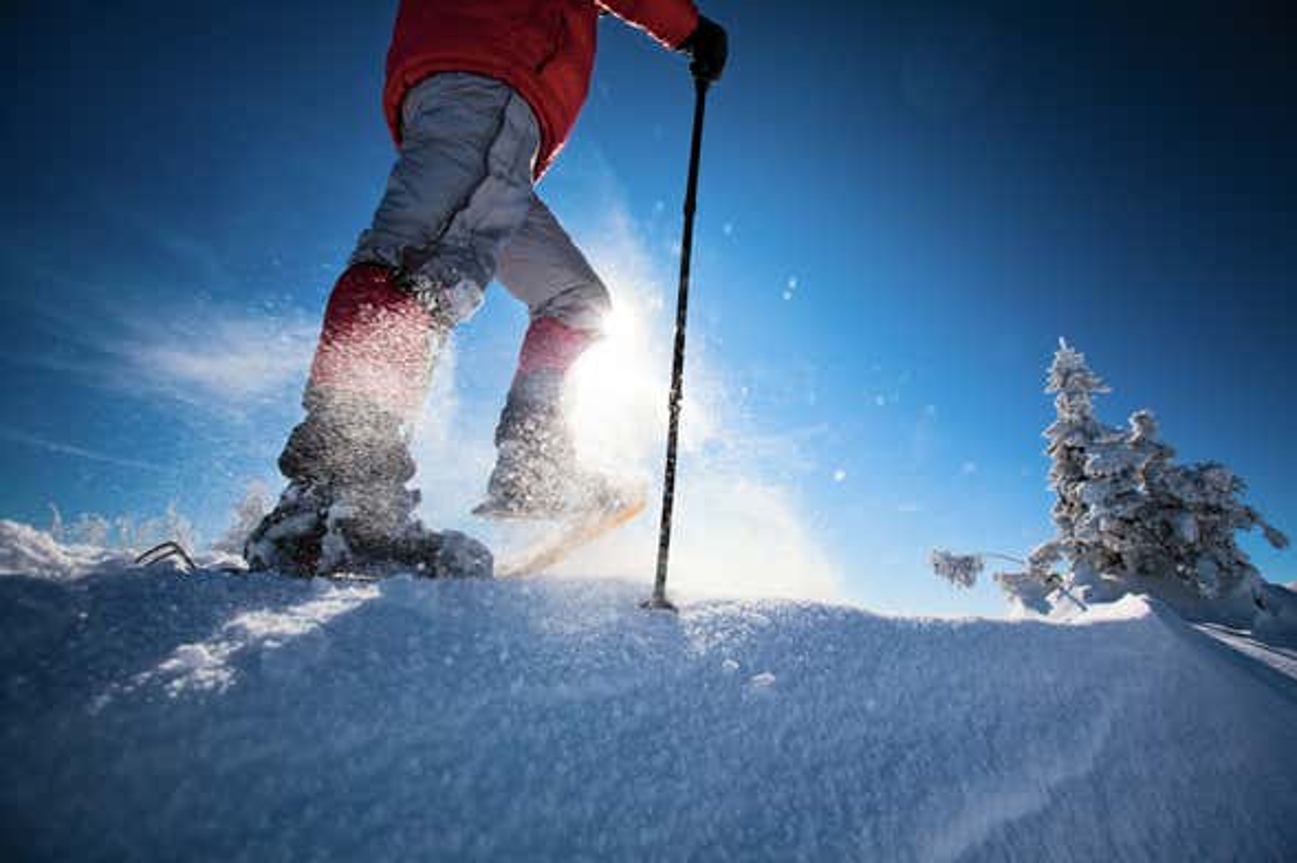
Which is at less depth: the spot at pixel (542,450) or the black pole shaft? It's the black pole shaft.
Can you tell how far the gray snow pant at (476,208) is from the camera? I'd estimate 1.30m.
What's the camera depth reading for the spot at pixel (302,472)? Its depth is about 1.10m.
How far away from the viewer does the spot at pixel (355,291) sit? The camera is 1.14m from the spot at pixel (355,291).
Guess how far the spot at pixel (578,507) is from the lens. It's 1.64m away.
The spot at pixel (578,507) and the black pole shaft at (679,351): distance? Estimated: 0.52m.
